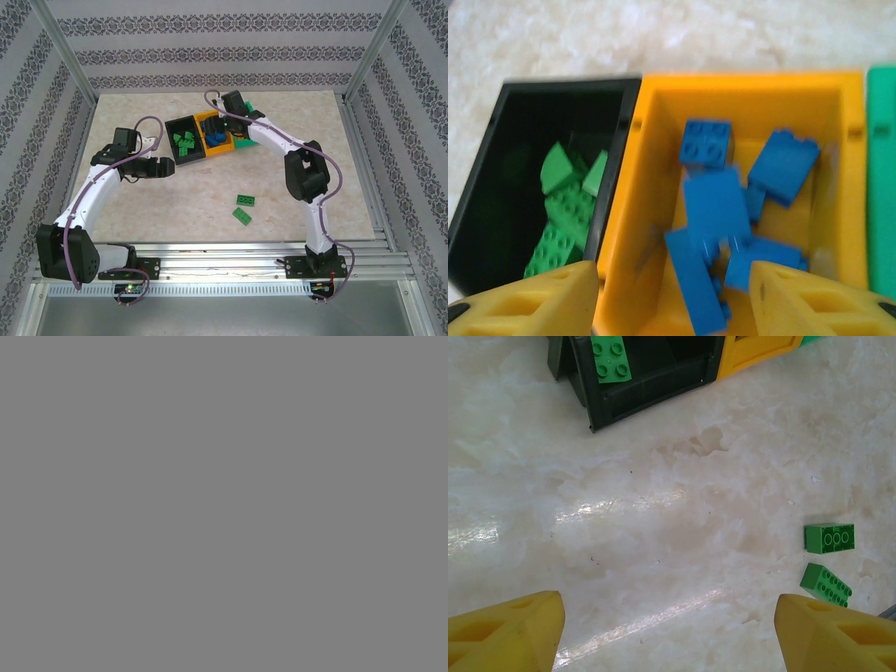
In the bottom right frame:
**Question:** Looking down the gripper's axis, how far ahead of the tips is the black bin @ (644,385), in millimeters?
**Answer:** 145 mm

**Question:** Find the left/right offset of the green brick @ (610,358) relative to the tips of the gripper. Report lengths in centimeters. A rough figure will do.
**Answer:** 5 cm left

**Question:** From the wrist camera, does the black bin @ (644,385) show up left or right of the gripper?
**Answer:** left

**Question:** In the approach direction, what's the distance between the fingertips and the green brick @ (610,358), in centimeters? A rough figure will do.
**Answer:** 17 cm

